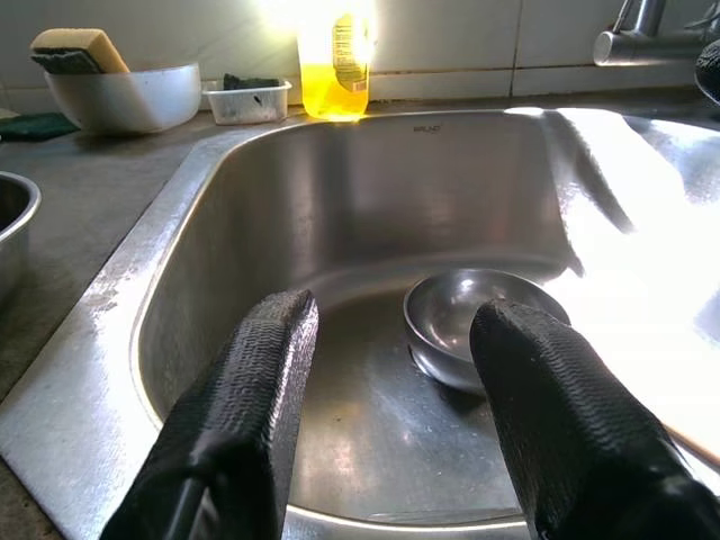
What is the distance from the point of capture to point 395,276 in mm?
551

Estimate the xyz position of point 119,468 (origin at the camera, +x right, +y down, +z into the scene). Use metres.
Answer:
(-0.061, 0.049, 0.114)

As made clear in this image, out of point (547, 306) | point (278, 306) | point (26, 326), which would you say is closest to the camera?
point (278, 306)

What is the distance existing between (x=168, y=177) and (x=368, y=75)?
26.2 cm

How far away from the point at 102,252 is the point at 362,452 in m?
0.24

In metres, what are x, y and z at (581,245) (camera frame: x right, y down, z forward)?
(0.247, -0.029, 0.523)

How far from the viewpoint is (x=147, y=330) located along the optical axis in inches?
6.75

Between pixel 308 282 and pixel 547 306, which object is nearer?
pixel 547 306

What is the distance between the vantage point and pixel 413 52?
0.54m

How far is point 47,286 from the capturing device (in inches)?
7.71

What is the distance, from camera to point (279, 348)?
7.1 centimetres

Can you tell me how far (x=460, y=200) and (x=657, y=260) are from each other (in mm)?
213

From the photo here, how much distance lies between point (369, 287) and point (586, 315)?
0.779ft

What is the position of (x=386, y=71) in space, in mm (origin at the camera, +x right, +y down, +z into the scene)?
(26, -236, 542)

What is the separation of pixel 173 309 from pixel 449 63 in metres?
0.47

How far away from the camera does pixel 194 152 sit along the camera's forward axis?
1.259 ft

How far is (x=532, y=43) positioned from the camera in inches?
21.44

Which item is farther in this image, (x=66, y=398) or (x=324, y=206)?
(x=324, y=206)

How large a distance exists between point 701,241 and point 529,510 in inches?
17.17

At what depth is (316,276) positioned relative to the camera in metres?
0.52

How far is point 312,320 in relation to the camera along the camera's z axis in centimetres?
9.6

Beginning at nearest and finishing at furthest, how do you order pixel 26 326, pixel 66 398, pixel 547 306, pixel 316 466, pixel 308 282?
pixel 66 398
pixel 26 326
pixel 316 466
pixel 547 306
pixel 308 282

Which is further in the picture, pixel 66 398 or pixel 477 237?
pixel 477 237
